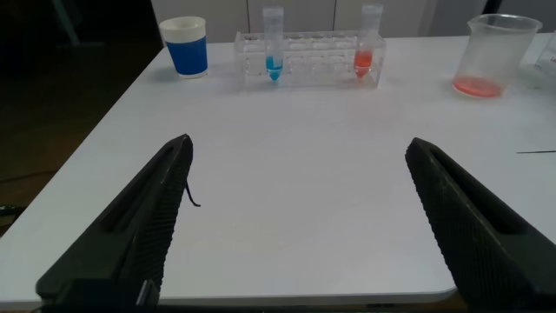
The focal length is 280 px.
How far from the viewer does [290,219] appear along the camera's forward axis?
10.78 inches

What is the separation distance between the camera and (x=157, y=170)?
8.7cm

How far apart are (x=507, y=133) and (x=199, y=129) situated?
16.42 inches

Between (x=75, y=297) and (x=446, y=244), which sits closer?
(x=75, y=297)

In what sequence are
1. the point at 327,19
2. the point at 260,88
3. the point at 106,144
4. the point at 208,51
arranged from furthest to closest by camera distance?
the point at 327,19, the point at 208,51, the point at 260,88, the point at 106,144

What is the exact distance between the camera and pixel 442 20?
1.210 metres

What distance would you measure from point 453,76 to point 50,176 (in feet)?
5.905

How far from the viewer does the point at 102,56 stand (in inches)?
106.93

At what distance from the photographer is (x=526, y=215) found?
0.270 meters

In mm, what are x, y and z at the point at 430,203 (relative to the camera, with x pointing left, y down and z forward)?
(-52, 16, 93)

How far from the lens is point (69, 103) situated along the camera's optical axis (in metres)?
2.055

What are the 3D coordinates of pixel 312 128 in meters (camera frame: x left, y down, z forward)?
(-0.054, -0.038, 0.390)

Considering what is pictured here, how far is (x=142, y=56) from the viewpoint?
2701 mm

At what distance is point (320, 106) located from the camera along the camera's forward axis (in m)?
0.434

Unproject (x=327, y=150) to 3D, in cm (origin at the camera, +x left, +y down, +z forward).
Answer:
(-6.8, -0.6, 35.2)

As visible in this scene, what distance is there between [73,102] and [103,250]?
8.213 feet

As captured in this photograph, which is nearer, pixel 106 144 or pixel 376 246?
pixel 376 246

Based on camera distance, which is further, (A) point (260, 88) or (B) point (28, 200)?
(B) point (28, 200)

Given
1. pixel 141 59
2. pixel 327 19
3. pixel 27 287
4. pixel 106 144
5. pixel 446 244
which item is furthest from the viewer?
pixel 141 59

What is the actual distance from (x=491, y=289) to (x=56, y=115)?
244.8cm

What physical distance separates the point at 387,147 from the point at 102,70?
2.786 m

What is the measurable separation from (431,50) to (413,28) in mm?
575

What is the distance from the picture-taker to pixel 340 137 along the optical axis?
0.372 meters
